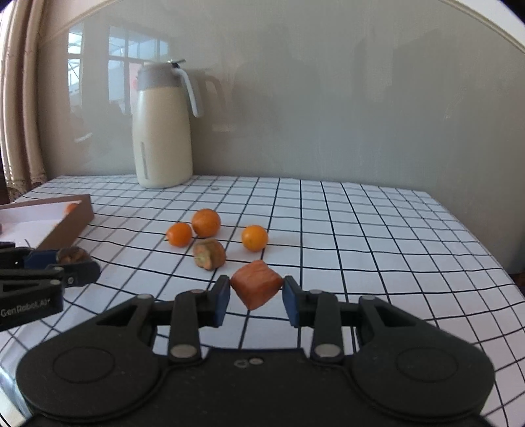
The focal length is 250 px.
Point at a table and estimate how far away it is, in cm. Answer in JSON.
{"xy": [377, 230], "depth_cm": 35.1}
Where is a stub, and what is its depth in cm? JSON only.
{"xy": [209, 254], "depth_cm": 26.1}
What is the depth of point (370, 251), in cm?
30.2
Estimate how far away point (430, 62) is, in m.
0.374
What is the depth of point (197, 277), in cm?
26.1
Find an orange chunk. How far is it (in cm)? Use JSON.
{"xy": [257, 288], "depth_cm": 13.1}
